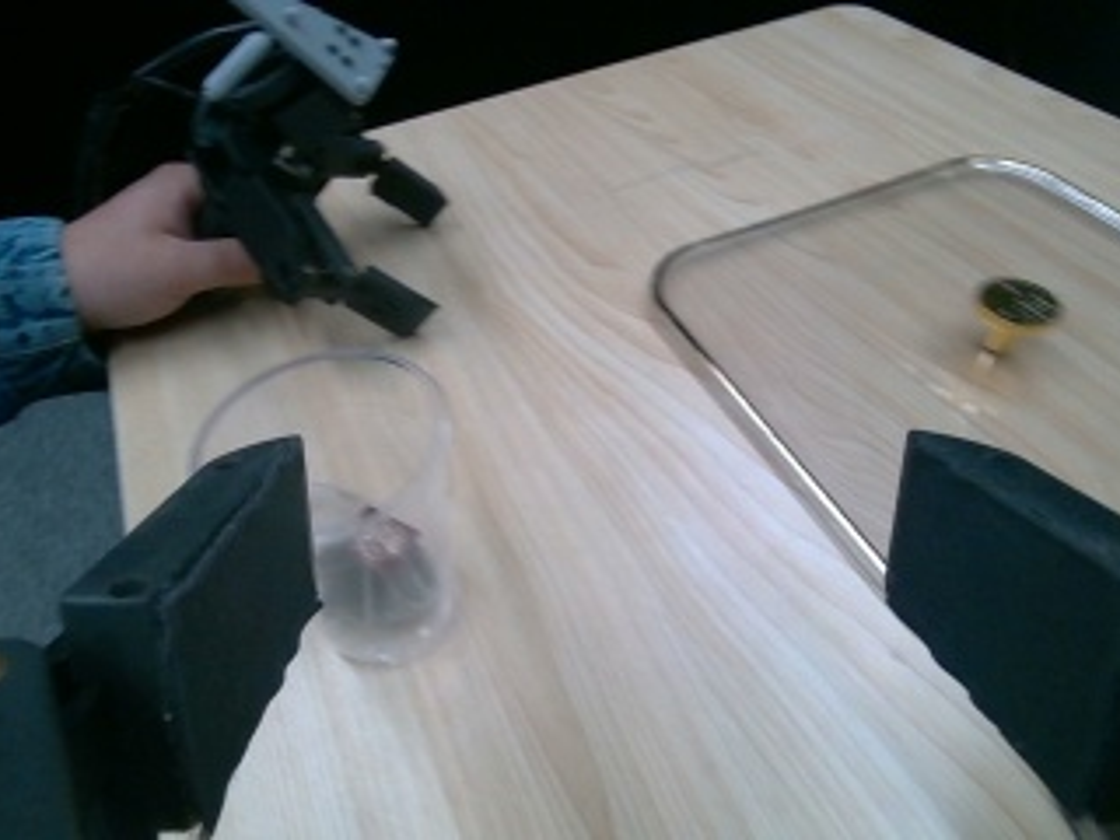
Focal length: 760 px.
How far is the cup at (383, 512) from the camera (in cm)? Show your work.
Actual size ≈ 9.9 cm
Opposite edges: (272, 370), (453, 601)
Apparent size = √((453 - 272)² + (601 - 370)²) = 293 px
Distance = focal length · actual size / apparent size = 760 · 9.9 / 293 = 25.7 cm
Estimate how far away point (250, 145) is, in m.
0.324
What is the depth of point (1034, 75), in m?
1.419
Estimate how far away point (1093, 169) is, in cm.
43.3
